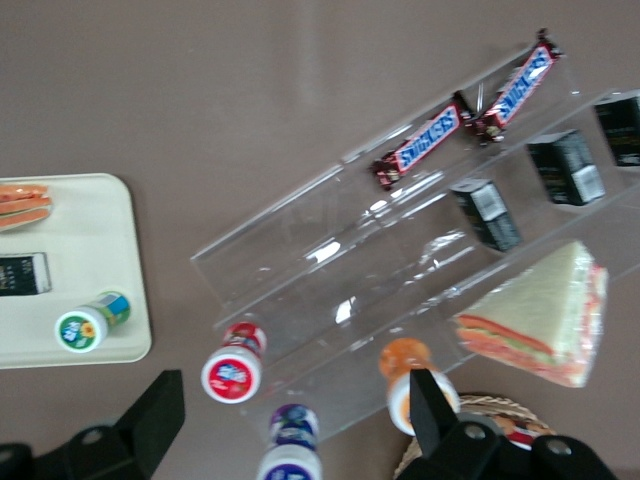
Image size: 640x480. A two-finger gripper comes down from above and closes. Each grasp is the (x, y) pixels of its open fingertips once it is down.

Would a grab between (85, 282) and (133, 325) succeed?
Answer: No

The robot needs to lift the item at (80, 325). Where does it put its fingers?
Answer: [[73, 298], [111, 345]]

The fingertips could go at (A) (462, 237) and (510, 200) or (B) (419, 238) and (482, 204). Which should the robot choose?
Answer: A

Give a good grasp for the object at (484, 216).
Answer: [[483, 257], [490, 175]]

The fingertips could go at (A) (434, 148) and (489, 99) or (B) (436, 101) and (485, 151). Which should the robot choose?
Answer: B

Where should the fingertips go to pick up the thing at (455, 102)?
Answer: [[446, 90], [484, 151]]

